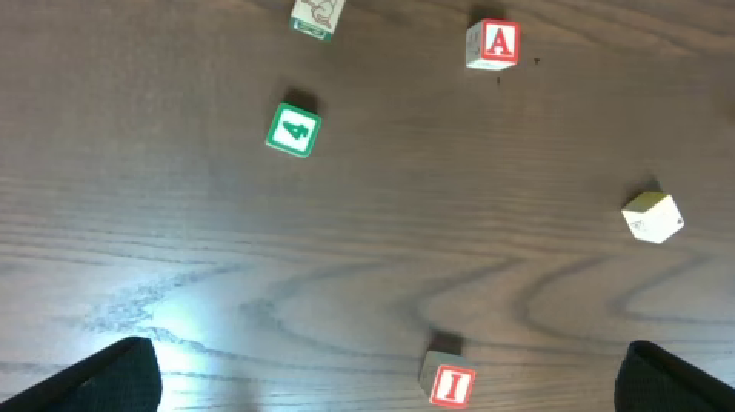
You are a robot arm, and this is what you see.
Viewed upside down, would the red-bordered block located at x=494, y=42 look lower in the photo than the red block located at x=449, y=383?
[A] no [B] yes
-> B
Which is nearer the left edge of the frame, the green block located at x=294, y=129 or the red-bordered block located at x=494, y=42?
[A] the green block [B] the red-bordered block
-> A
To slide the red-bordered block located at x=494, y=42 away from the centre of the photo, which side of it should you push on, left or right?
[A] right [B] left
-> B
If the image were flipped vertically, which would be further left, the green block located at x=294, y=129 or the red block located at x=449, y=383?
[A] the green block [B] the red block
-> A
